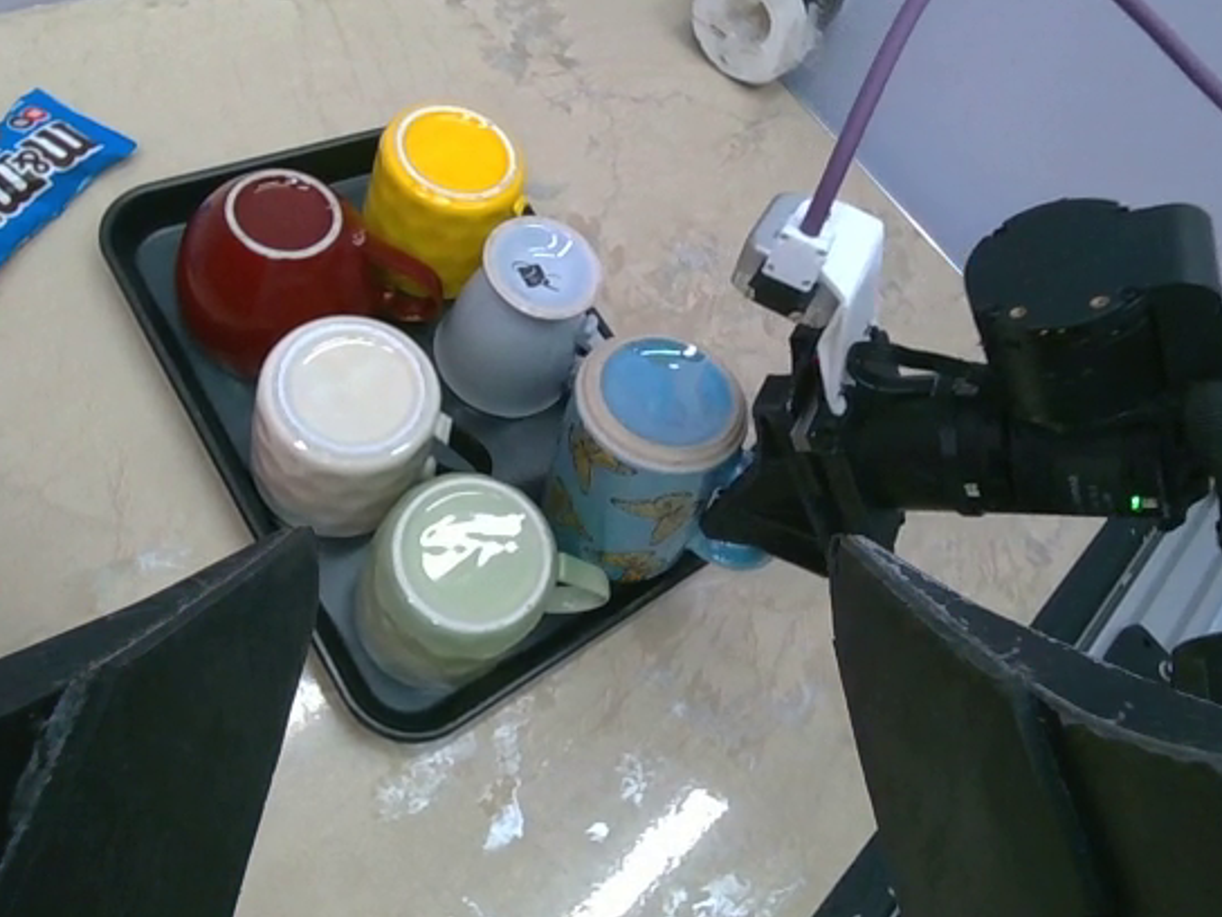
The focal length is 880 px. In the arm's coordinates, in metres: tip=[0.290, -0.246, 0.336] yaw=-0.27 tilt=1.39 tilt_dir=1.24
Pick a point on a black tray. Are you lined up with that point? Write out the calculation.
Black tray: pixel (142, 225)
Where the gripper would land if it went straight down: (379, 792)
Error right in the picture ≈ -0.172 m
Error up in the picture ≈ 0.284 m
Picture right, in the arm's axes = (cos(yaw), sin(yaw)) = (cos(-0.27), sin(-0.27)) = (0.964, -0.267)
Picture up, in the arm's axes = (-sin(yaw), cos(yaw)) = (0.267, 0.964)
Move = error right × picture right + error up × picture up = -0.172 × (0.964, -0.267) + 0.284 × (0.267, 0.964) = (-0.090, 0.320) m
Goal = tip + move = (0.290, -0.246) + (-0.090, 0.320) = (0.200, 0.074) m
Distance to move = √((-0.090)² + 0.320²) = 0.332 m
Lined up (within 0.02 m)? 0.332 ≥ 0.02, so no
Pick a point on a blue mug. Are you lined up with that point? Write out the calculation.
Blue mug: pixel (657, 421)
Where the gripper would land if it went straight down: (379, 792)
Error right in the picture ≈ 0.090 m
Error up in the picture ≈ 0.142 m
Picture right, in the arm's axes = (cos(yaw), sin(yaw)) = (cos(-0.27), sin(-0.27)) = (0.964, -0.267)
Picture up, in the arm's axes = (-sin(yaw), cos(yaw)) = (0.267, 0.964)
Move = error right × picture right + error up × picture up = 0.090 × (0.964, -0.267) + 0.142 × (0.267, 0.964) = (0.125, 0.113) m
Goal = tip + move = (0.290, -0.246) + (0.125, 0.113) = (0.415, -0.133) m
Distance to move = √(0.125² + 0.113²) = 0.169 m
Lined up (within 0.02 m)? 0.169 ≥ 0.02, so no
